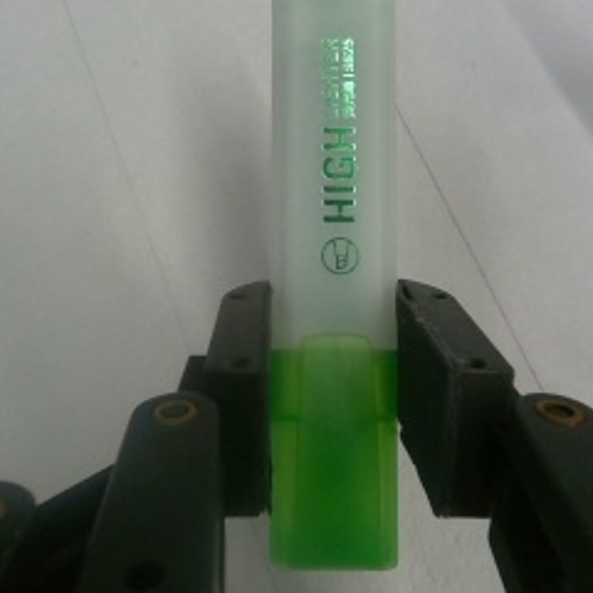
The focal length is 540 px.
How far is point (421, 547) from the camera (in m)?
0.15
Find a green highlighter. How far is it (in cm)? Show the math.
Position in the image: (332, 33)
Opposite edges: (273, 284), (394, 284)
Apparent size = 394 - 273 = 121 px
Actual size: about 1.9 cm
Depth = focal length * actual size / apparent size = 540 * 1.9 / 121 = 8.5 cm
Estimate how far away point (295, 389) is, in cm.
8.3
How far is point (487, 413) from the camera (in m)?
0.07
